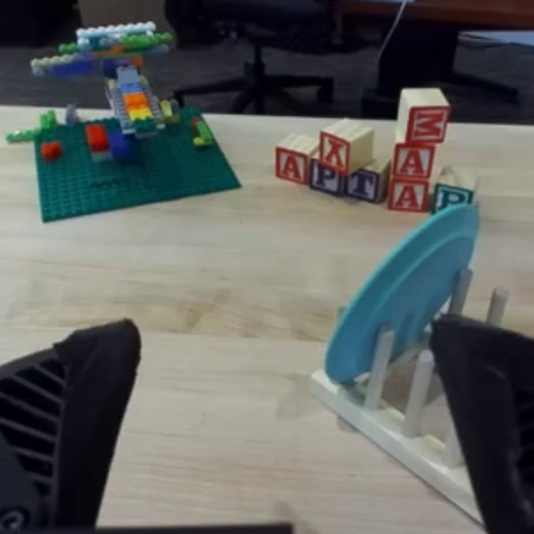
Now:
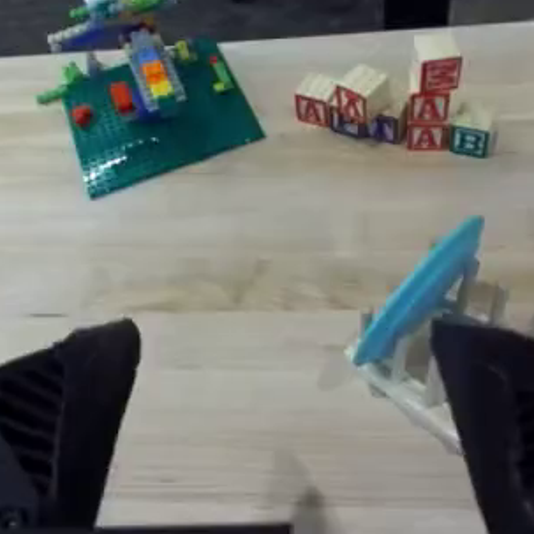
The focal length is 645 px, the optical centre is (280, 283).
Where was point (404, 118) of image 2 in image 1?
[386, 173]
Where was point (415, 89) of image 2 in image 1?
[400, 139]
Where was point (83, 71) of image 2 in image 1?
[61, 120]
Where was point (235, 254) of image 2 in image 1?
[195, 282]
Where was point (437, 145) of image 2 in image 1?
[419, 205]
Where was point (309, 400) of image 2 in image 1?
[265, 430]
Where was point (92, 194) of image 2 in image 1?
[46, 218]
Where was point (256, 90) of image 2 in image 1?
[235, 150]
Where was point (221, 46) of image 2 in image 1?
[203, 115]
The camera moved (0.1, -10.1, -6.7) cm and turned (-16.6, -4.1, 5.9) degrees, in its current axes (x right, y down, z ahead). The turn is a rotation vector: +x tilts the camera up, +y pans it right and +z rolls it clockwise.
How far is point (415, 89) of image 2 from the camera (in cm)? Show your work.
In image 1: (400, 139)
Lens distortion: small
Without the rotation = (400, 139) rotated by (16.6, 4.1, -5.9) degrees = (438, -98)
Parallax in y = -98 - 89 = -187 px
Pixels from centre = -98 - 283 = -381 px
Depth = (focal length * move down - pixels from centre * move ahead) / parallax = (645 * (-10.1) - (-381) * (-6.7)) / (-187) = (-6514.5 - 2552.7) / (-187) = -9067.2 / (-187) = 48.5 cm
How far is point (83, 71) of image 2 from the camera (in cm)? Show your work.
In image 1: (61, 120)
Lens distortion: small
Without the rotation = (61, 120) rotated by (16.6, 4.1, -5.9) degrees = (62, -69)
Parallax in y = -69 - 71 = -140 px
Pixels from centre = -69 - 283 = -352 px
Depth = (focal length * move down - pixels from centre * move ahead) / parallax = (645 * (-10.1) - (-352) * (-6.7)) / (-140) = (-6514.5 - 2358.4) / (-140) = -8872.9 / (-140) = 63.4 cm
